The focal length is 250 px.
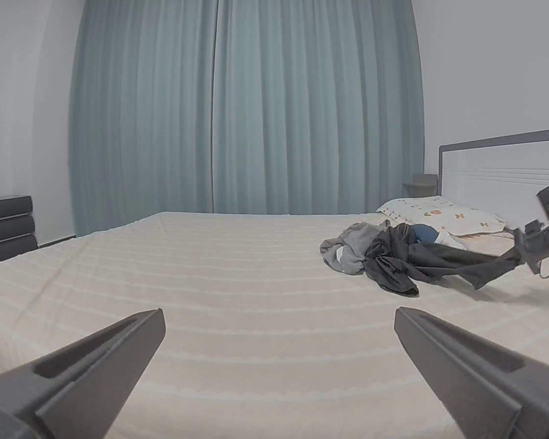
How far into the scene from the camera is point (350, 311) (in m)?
0.52

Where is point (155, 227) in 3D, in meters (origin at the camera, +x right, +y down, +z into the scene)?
(-0.638, 0.052, 1.290)

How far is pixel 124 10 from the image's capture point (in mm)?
1758

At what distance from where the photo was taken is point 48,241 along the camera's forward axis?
1.96 meters

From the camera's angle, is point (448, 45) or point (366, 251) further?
point (448, 45)

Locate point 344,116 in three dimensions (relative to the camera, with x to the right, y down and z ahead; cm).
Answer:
(53.8, -77.9, 178.3)

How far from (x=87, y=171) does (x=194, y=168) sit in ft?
3.90

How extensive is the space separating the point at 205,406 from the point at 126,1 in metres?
3.12

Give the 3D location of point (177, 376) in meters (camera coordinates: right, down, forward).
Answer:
(-0.144, 0.238, 0.338)

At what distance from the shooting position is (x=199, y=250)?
91.5 cm

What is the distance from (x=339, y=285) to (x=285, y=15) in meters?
2.09

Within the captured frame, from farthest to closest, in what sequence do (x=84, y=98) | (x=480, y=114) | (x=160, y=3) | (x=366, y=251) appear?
(x=84, y=98) > (x=160, y=3) > (x=480, y=114) > (x=366, y=251)

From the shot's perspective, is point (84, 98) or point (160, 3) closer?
point (160, 3)

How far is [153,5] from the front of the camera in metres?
1.73

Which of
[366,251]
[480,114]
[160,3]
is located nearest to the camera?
[366,251]

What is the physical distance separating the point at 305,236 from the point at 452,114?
1.27 meters

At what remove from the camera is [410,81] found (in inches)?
66.42

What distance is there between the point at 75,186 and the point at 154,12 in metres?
1.87

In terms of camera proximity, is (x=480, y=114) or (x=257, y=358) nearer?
(x=257, y=358)

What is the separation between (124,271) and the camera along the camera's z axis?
69.7 centimetres

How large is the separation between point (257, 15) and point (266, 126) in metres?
0.97

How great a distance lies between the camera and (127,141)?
198.7cm

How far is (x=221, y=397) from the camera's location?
0.31 m
